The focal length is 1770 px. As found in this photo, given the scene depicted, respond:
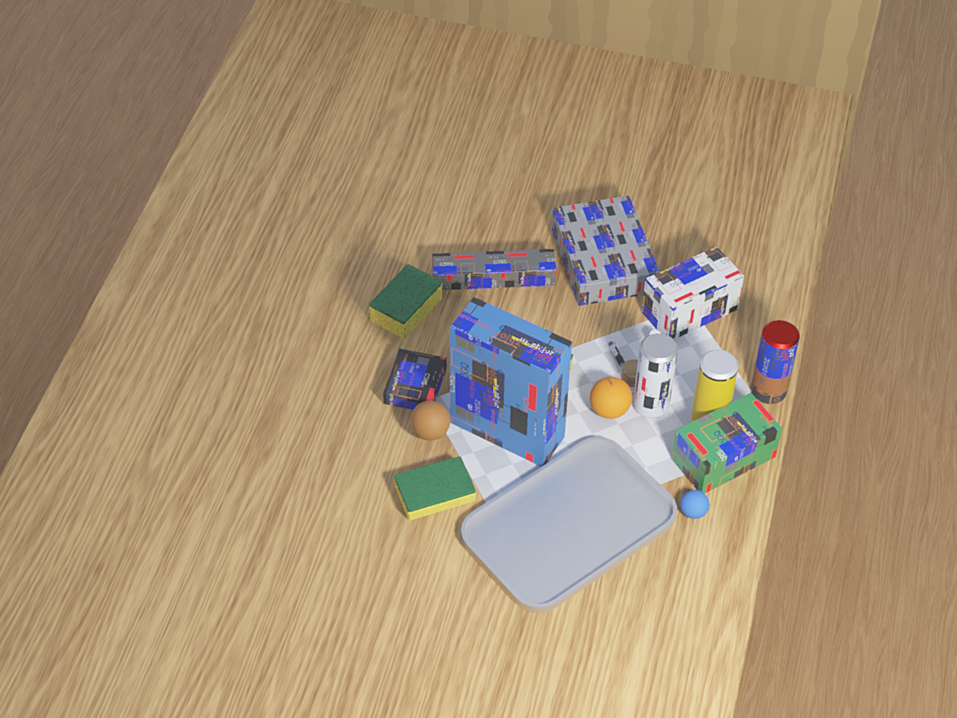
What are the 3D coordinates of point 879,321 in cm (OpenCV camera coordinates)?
(78.6, -7.3, 347.7)

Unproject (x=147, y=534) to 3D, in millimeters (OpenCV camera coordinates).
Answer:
(-454, 241, 2426)

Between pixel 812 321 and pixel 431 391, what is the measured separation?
1177 millimetres

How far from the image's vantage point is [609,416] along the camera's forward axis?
99.62 inches

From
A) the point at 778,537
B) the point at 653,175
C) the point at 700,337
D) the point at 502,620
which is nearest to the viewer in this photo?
the point at 502,620

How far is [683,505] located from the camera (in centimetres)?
243.2

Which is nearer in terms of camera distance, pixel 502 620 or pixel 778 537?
pixel 502 620

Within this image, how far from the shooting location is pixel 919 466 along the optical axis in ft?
10.682

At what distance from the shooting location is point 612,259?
2694 millimetres

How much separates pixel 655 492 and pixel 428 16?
3.516 ft

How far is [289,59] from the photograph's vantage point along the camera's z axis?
3.047 m

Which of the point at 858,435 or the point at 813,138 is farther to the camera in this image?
the point at 858,435

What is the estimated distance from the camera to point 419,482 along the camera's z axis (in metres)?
2.454

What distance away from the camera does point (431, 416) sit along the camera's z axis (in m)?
2.490

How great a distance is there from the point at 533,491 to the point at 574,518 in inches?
2.81

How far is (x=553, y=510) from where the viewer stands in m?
2.453

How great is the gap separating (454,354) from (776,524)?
98.5 cm
